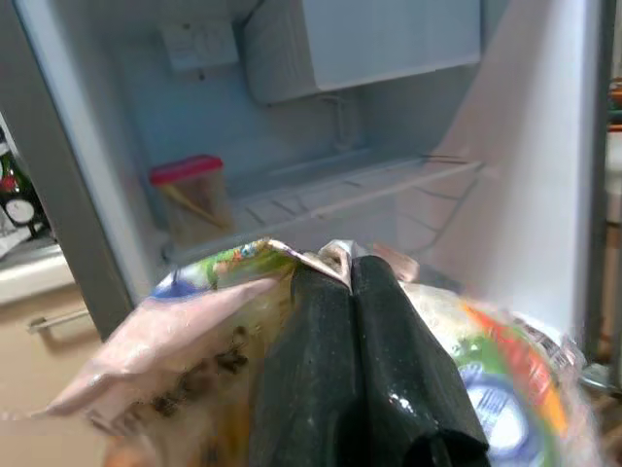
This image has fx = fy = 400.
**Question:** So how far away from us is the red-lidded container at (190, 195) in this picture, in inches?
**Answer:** Approximately 14.1 in

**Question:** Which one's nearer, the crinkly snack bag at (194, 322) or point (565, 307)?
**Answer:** The crinkly snack bag at (194, 322)

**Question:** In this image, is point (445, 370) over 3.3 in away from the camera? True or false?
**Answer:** False

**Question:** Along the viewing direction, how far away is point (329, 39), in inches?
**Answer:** Approximately 13.4 in

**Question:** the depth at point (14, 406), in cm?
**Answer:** Approximately 58.5 cm

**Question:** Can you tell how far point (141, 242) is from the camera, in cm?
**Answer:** Approximately 25.0 cm

